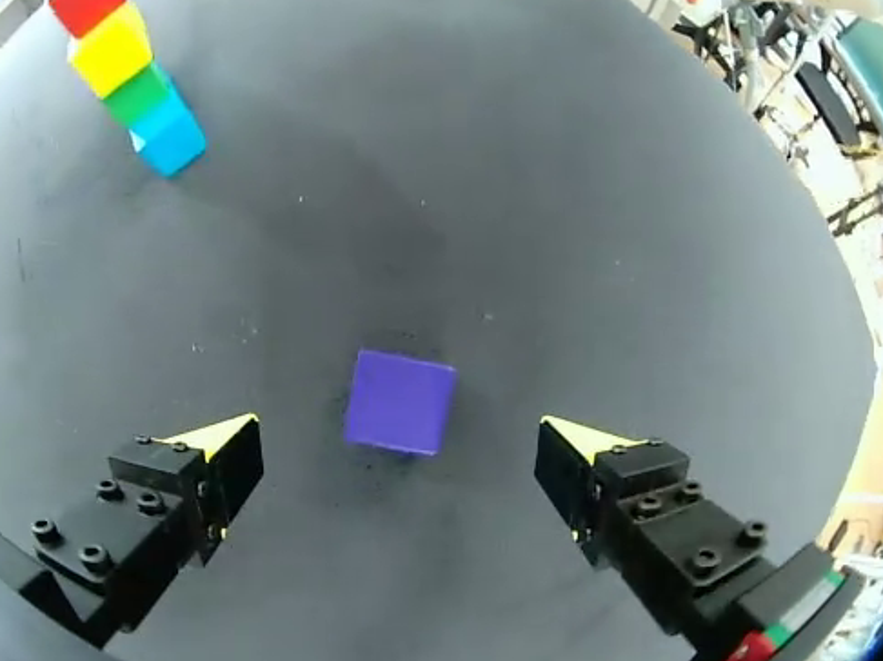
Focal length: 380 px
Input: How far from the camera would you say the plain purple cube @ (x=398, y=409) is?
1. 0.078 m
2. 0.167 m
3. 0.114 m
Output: 3. 0.114 m
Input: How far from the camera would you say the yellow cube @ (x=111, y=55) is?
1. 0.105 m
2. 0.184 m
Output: 1. 0.105 m
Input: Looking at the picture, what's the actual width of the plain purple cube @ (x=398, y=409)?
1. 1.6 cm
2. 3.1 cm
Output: 2. 3.1 cm
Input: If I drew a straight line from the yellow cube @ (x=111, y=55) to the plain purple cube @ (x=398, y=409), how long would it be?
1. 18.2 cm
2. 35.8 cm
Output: 1. 18.2 cm
